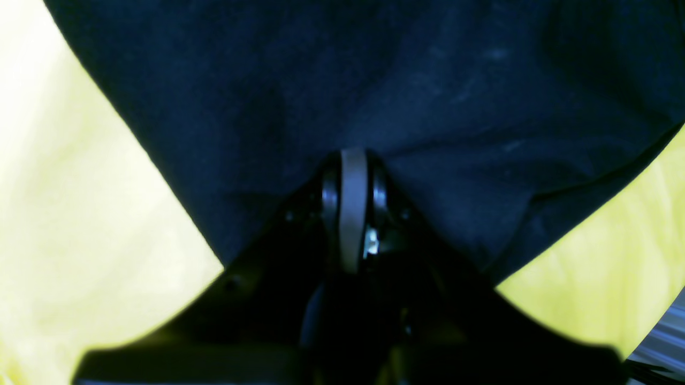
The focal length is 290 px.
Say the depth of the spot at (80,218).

11.0 cm

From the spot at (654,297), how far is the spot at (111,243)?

27.8 cm

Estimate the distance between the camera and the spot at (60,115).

10.7 cm

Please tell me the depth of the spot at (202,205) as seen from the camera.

11.2 cm

